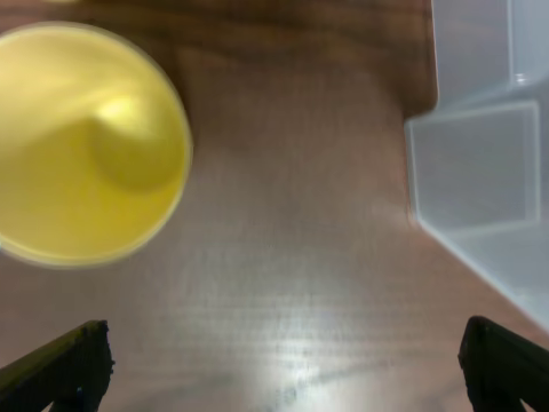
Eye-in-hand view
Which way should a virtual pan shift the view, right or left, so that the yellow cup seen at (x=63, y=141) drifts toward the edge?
right
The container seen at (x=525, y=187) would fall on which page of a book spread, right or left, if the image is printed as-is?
right
